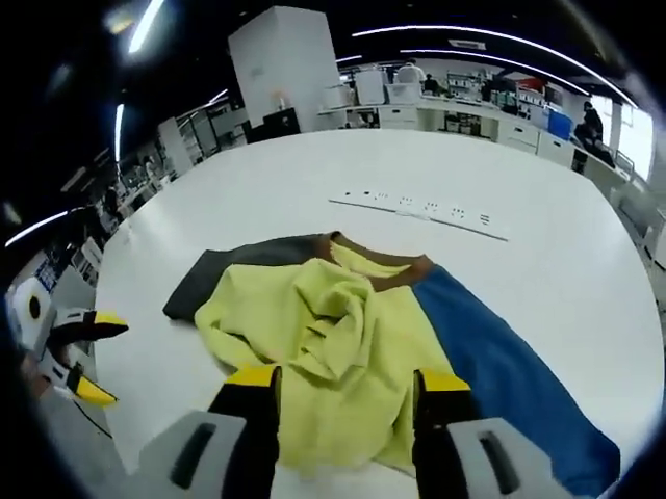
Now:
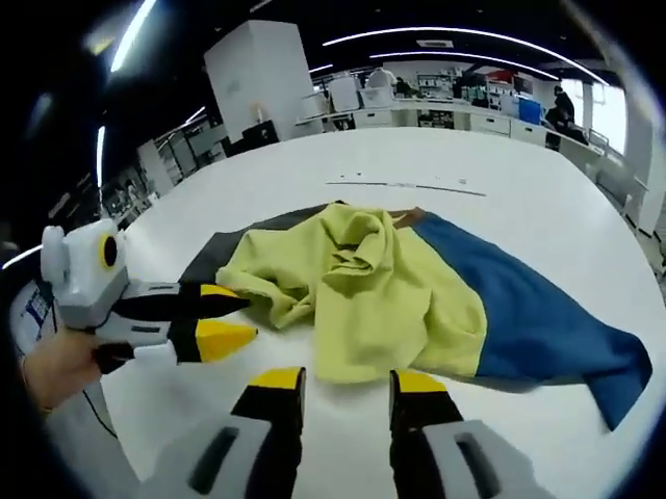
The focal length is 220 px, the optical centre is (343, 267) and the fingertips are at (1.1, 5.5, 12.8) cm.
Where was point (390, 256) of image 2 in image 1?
[367, 349]
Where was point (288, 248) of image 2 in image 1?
[262, 309]
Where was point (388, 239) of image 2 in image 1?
[367, 330]
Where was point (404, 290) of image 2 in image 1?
[375, 393]
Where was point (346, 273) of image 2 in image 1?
[308, 370]
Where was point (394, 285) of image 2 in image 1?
[366, 385]
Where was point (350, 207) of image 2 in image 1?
[335, 267]
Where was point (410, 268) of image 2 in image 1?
[387, 366]
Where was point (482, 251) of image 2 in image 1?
[487, 329]
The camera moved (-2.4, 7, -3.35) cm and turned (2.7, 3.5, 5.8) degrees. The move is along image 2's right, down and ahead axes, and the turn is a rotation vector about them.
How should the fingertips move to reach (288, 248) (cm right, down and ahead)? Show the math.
In image 1: (262, 309)
Lens distortion: small
With the camera's turn undone = (262, 309) rotated by (-2.7, -3.5, -5.8) degrees = (251, 330)
Parallax in y = 330 − 248 = 82 px
Pixels from centre = 330 − 267 = 63 px
Depth = (focal length × move down − pixels from centre × move ahead) / parallax = (220 × 7 − 63 × (-3.35)) / 82 = (1540 − (-211.05)) / 82 = 1751.05 / 82 = 21.4 cm
Right of the camera = (x − centre x) × depth / focal length = (288 − 343) × 21.4 / 220 = -5.3 cm
Down from the camera = (y − centre y) × depth / focal length = (248 − 267) × 21.4 / 220 = -1.8 cm
Offset = (right, down, depth) − fingertips = (-5.3, -1.8, 21.4) − (1.1, 5.5, 12.8) = (-6.4, -7.3, 8.6) cm
Between the fingers? no
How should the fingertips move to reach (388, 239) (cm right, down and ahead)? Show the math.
In image 1: (367, 330)
Lens distortion: small
With the camera's turn undone = (367, 330) rotated by (-2.7, -3.5, -5.8) degrees = (361, 339)
Parallax in y = 339 − 239 = 100 px
Pixels from centre = 339 − 267 = 72 px
Depth = (focal length × move down − pixels from centre × move ahead) / parallax = (220 × 7 − 72 × (-3.35)) / 100 = (1540 − (-241.2)) / 100 = 1781.2 / 100 = 17.8 cm
Right of the camera ≈ 3.8 cm
Down from the camera ≈ -2.3 cm
Offset = (right, down, depth) − fingertips = (3.8, -2.3, 17.8) − (1.1, 5.5, 12.8) = (2.7, -7.8, 5.0) cm
Between the fingers? no
